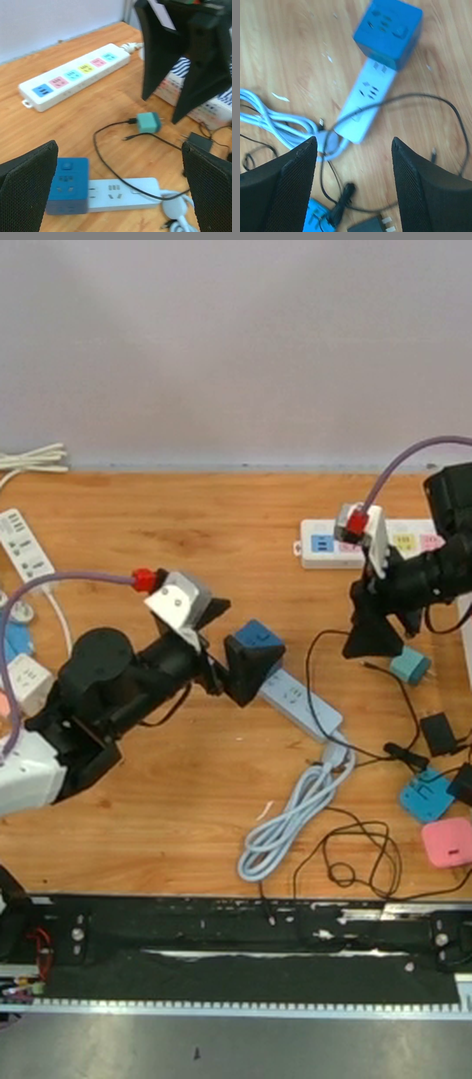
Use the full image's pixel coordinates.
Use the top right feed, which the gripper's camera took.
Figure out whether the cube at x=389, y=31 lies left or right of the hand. Right.
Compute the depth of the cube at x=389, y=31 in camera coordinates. 0.222 m.
